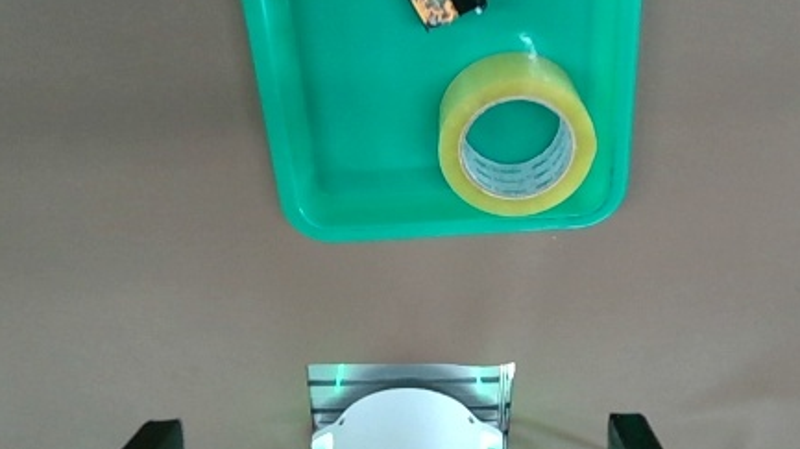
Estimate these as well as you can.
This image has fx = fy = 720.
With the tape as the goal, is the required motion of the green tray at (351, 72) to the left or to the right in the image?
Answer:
right
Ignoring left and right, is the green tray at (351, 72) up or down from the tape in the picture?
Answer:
up
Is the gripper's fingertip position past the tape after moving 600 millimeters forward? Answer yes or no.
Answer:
yes
